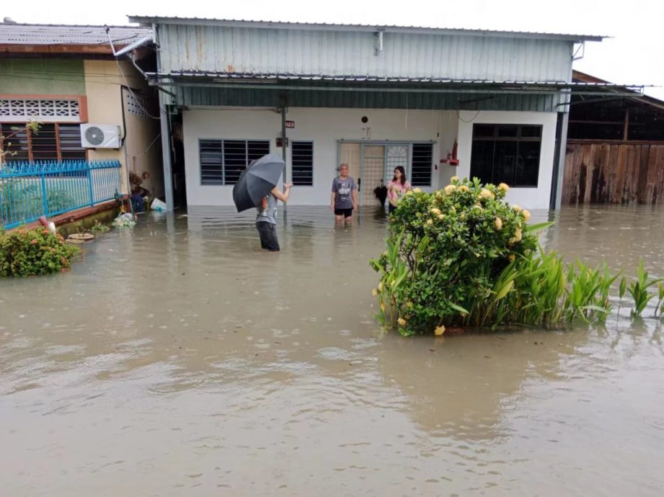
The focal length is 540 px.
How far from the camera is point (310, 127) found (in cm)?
1523

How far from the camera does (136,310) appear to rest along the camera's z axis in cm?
551

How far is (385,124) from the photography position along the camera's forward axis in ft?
51.1

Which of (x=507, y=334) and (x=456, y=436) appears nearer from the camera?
(x=456, y=436)

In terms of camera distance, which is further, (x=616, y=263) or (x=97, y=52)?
(x=97, y=52)

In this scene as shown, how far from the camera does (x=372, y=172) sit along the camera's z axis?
1594 centimetres

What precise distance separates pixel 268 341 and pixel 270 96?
35.3ft

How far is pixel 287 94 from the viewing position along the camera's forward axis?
1420cm

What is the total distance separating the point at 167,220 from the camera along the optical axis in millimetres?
11984

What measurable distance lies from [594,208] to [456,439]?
1409cm

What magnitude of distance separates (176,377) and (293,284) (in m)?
2.78

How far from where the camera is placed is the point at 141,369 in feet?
13.4

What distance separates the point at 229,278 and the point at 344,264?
5.64ft

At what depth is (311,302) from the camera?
231 inches

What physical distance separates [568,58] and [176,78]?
10.2m

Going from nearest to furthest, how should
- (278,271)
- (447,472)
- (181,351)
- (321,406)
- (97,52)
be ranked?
(447,472) → (321,406) → (181,351) → (278,271) → (97,52)

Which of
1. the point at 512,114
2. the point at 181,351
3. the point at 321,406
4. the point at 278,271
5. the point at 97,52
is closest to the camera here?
the point at 321,406

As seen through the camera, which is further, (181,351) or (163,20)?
(163,20)

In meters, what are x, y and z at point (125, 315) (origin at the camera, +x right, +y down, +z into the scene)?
(-2.05, 0.66, 5.36)

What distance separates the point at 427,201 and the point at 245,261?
374cm

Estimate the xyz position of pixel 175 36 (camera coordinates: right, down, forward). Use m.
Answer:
(-3.78, -5.13, 13.02)

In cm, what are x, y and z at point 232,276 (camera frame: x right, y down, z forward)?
(-128, 37, 695)

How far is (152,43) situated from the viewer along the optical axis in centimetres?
1302
